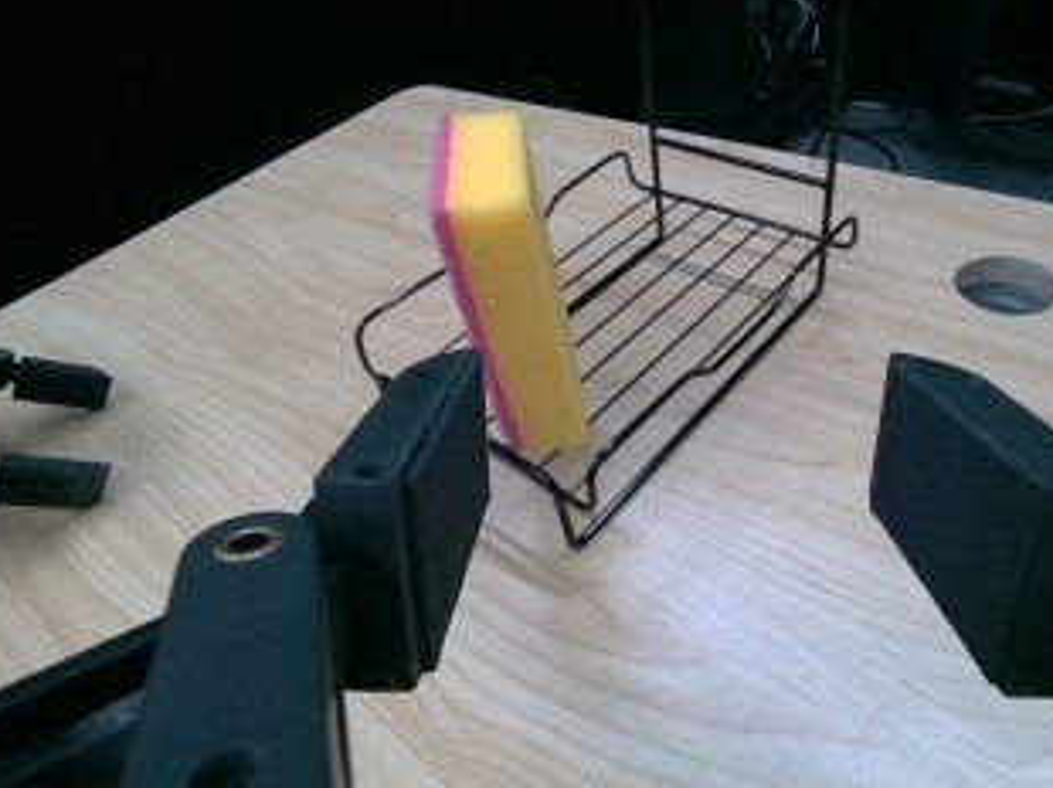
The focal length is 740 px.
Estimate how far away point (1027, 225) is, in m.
0.41
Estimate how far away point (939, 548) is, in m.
0.09
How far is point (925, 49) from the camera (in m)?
1.56
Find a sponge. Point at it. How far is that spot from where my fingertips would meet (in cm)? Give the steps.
Where the fingertips would meet: at (678, 423), depth ≈ 11.2 cm
Sponge: at (487, 222), depth ≈ 21.4 cm
Ahead = object depth − fingertip depth = 21.4 − 11.2 = 10.2 cm
Right of the fingertips ≈ -4.7 cm
Down from the fingertips ≈ -5.2 cm
Straight-line distance = √(ahead² + right² + down²) = √(10.2² + (-4.7)² + (-5.2)²) = 12.4 cm
